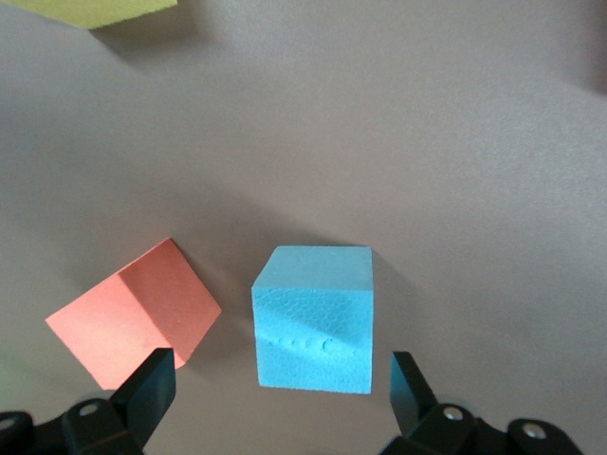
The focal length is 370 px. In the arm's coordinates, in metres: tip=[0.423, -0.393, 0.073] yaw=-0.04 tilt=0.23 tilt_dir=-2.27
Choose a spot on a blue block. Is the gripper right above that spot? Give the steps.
Blue block: pixel (313, 291)
Going straight down, the gripper lands at: (291, 343)
Offset right in the picture ≈ 0.012 m
Offset up in the picture ≈ 0.029 m
Picture right, in the arm's axes = (cos(yaw), sin(yaw)) = (cos(-0.04), sin(-0.04)) = (0.999, -0.040)
Picture up, in the arm's axes = (-sin(yaw), cos(yaw)) = (0.040, 0.999)
Move = offset right × picture right + offset up × picture up = 0.012 × (0.999, -0.040) + 0.029 × (0.040, 0.999) = (0.013, 0.028) m
Target = tip + move = (0.423, -0.393) + (0.013, 0.028) = (0.436, -0.365) m
Distance to move = √(0.013² + 0.028²) = 0.031 m
Lined up (within 0.02 m)? 0.031 ≥ 0.02, so no
